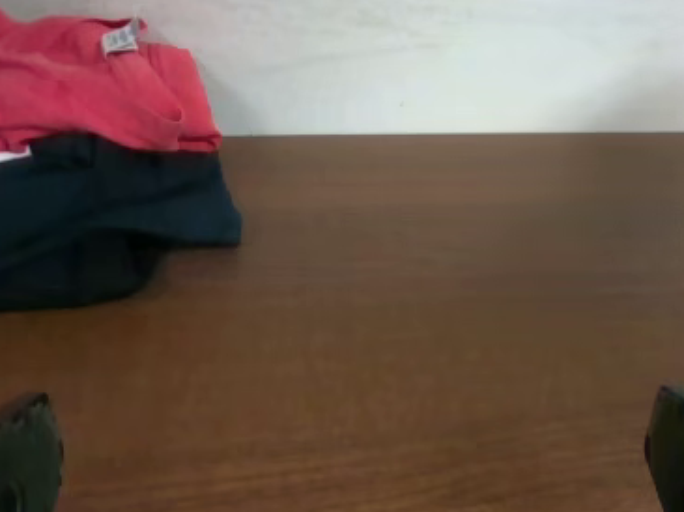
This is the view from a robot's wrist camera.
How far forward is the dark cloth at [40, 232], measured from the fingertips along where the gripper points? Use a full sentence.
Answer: Projected onto the approach axis, the distance from the fingertips to the dark cloth at [40, 232] comes to 24.7 centimeters.
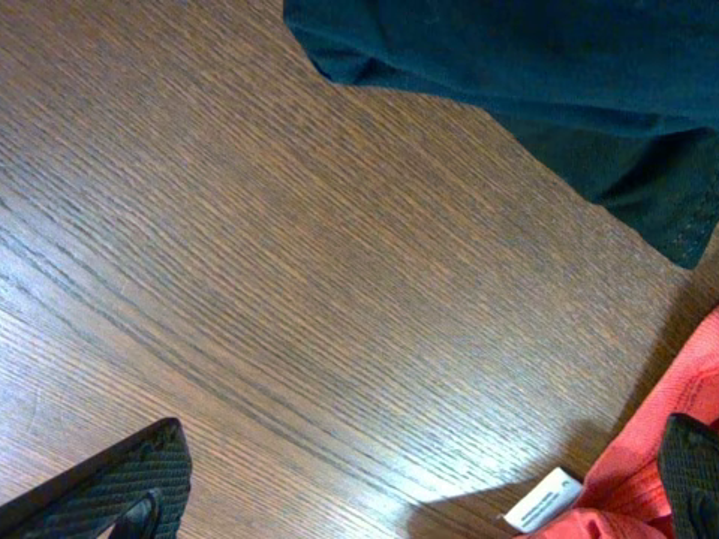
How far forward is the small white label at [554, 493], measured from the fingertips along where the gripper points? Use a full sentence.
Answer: Projected onto the approach axis, the distance from the fingertips to the small white label at [554, 493] comes to 7.3 centimeters.
